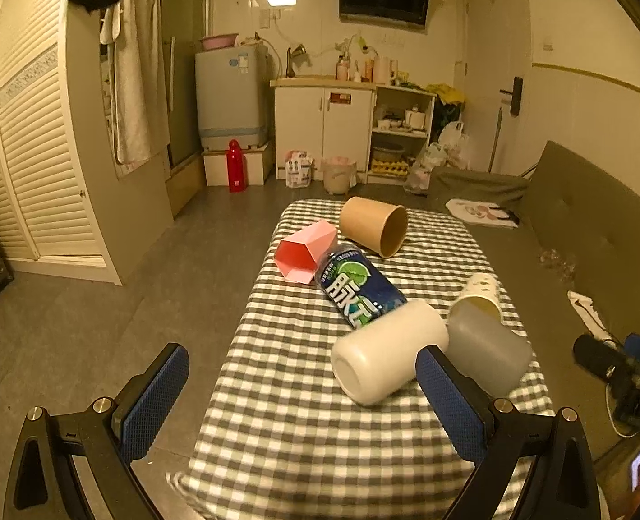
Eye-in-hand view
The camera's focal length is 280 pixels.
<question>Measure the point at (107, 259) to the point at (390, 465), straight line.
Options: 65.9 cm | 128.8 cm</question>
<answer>128.8 cm</answer>
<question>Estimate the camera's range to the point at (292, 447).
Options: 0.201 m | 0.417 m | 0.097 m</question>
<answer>0.201 m</answer>
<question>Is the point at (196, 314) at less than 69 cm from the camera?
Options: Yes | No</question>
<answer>No</answer>
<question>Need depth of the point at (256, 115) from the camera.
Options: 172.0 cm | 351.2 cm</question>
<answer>172.0 cm</answer>
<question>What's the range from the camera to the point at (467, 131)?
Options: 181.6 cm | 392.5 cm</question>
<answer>181.6 cm</answer>
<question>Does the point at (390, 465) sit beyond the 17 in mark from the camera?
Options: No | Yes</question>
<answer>No</answer>
